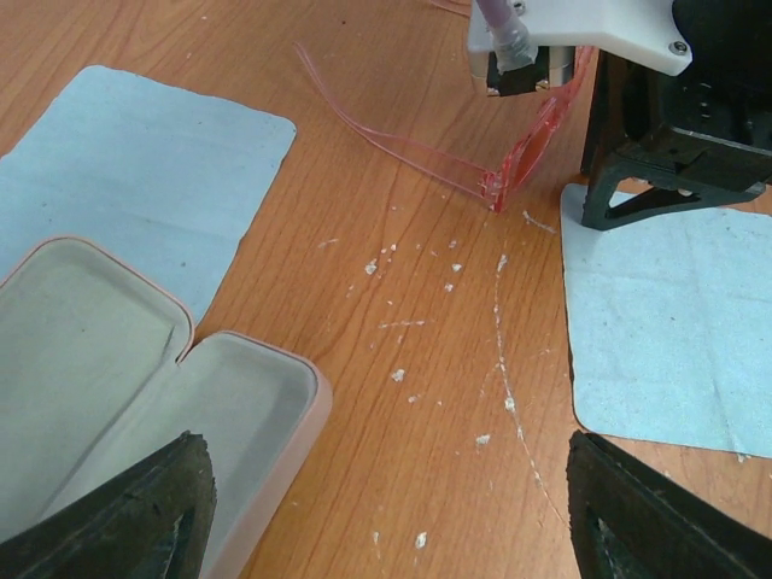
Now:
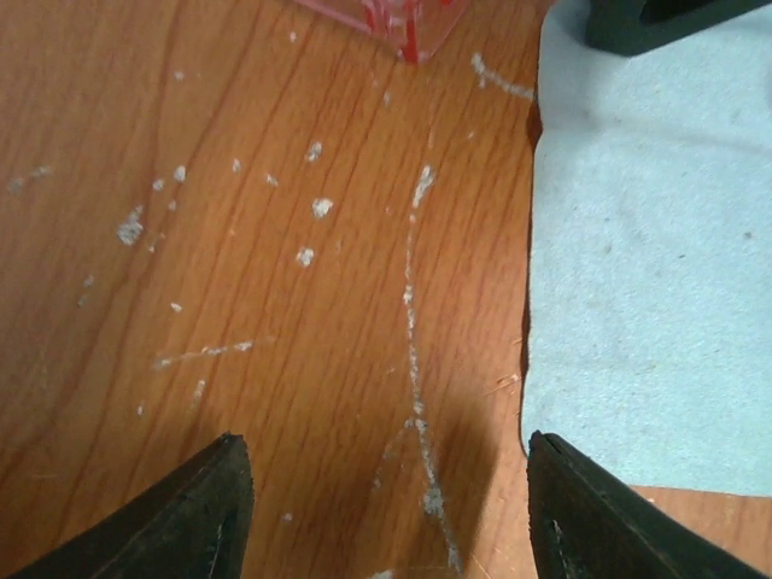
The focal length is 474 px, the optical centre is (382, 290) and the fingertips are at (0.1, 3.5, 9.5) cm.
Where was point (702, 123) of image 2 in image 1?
[641, 265]
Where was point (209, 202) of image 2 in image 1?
[405, 260]
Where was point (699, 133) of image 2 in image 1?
[640, 270]
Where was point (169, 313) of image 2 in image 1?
[386, 304]
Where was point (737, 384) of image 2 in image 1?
[679, 390]
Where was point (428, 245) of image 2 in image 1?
[505, 288]
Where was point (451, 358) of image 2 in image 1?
[517, 338]
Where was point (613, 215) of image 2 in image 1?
[605, 308]
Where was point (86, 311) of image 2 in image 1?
[349, 300]
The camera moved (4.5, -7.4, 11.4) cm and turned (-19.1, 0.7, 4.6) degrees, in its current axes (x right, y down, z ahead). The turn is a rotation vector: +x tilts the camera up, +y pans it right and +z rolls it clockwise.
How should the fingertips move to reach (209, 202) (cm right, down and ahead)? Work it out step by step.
Match in image 1: (405, 260)
Lens distortion: small
Corrected for the turn = (405, 260) rotated by (19.1, -0.7, -4.6) degrees = (391, 90)
Disparity in x = 391 - 209 = 182 px
Pixels from centre = 391 - 382 = 9 px
Depth = (focal length × move right - pixels from centre × move ahead) / disparity = (474 × 4.5 - 9 × 11.4) / 182 = (2133 - 102.6) / 182 = 2030.4 / 182 = 11.2 cm
Right of the camera = (x - centre x) × depth / focal length = (209 - 382) × 11.2 / 474 = -4.1 cm
Down from the camera = (y - centre y) × depth / focal length = (202 - 290) × 11.2 / 474 = -2.1 cm
From the fingertips = (right, down, depth) - fingertips = (-4.1, -2.1, 11.2) - (0.1, 3.5, 9.5) = (-4.2, -5.6, 1.7) cm
Between the fingers? no
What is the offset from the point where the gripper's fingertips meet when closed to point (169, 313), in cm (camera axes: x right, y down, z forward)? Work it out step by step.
Match in image 1: (386, 304)
Lens distortion: small
Corrected for the turn = (386, 304) rotated by (19.1, -0.7, -4.6) degrees = (375, 141)
Disparity in x = 375 - 169 = 206 px
Pixels from centre = 375 - 382 = -7 px
Depth = (focal length × move right - pixels from centre × move ahead) / disparity = (474 × 4.5 - (-7) × 11.4) / 206 = (2133 - (-79.8)) / 206 = 2212.8 / 206 = 10.7 cm
Right of the camera = (x - centre x) × depth / focal length = (169 - 382) × 10.7 / 474 = -4.8 cm
Down from the camera = (y - centre y) × depth / focal length = (313 - 290) × 10.7 / 474 = 0.5 cm
From the fingertips = (right, down, depth) - fingertips = (-4.8, 0.5, 10.7) - (0.1, 3.5, 9.5) = (-4.9, -3.0, 1.2) cm
Between the fingers? no
